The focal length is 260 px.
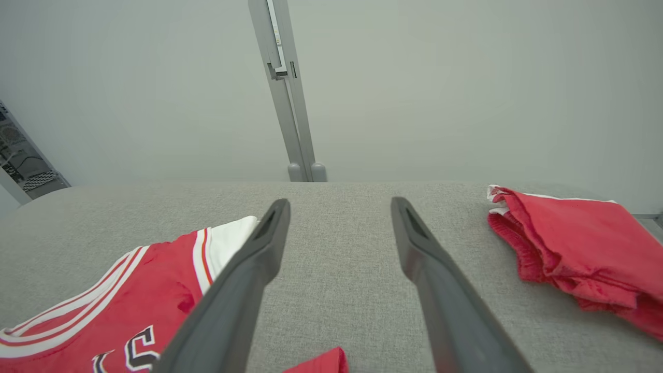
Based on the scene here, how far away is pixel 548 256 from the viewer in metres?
0.196

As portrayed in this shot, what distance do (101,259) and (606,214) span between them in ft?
1.934

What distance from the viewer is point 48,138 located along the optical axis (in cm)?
84.3

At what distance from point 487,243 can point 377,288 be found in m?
0.135

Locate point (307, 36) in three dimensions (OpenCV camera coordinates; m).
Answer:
(-0.046, -0.313, 0.533)

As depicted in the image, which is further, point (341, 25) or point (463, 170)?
point (463, 170)

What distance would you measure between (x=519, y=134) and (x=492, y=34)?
0.772ft

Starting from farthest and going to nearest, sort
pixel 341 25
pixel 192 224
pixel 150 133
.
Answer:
pixel 150 133 > pixel 341 25 > pixel 192 224

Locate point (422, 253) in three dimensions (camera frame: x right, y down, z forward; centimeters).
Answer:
(2.9, 2.2, 8.1)

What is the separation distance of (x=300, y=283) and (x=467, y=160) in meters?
0.555

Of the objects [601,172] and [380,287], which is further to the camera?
[601,172]

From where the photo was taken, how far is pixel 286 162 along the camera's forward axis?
73.8 cm

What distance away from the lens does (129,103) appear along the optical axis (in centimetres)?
70.5

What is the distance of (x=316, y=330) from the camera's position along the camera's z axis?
218 millimetres

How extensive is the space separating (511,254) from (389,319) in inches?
5.92

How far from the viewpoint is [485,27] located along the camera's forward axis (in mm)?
470

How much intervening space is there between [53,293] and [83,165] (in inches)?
34.01

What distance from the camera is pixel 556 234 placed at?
0.206 metres

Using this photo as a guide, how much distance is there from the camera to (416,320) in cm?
21.7

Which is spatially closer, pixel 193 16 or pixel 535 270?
pixel 535 270

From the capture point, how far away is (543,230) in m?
0.212

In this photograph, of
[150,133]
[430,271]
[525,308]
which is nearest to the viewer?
[430,271]

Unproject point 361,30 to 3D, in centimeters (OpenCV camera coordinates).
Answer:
(6.4, -31.0, 50.9)
